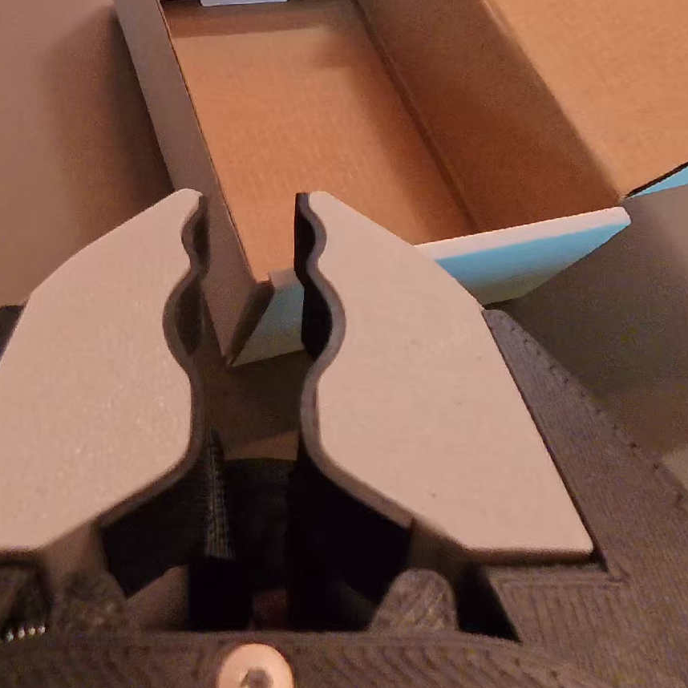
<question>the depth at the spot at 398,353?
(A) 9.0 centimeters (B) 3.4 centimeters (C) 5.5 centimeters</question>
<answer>A</answer>
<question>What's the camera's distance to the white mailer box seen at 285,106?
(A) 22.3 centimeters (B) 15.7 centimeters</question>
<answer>A</answer>
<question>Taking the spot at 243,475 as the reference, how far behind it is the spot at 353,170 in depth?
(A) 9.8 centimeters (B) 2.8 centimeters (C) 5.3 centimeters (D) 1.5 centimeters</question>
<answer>C</answer>
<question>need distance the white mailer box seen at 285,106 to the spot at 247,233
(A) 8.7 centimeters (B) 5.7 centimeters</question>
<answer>B</answer>
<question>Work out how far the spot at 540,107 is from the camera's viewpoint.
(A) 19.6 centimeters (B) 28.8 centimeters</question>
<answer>A</answer>
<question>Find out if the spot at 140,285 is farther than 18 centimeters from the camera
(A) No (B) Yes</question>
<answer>A</answer>
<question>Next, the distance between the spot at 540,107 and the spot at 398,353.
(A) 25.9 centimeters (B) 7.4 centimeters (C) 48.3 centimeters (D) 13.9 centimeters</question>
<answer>D</answer>
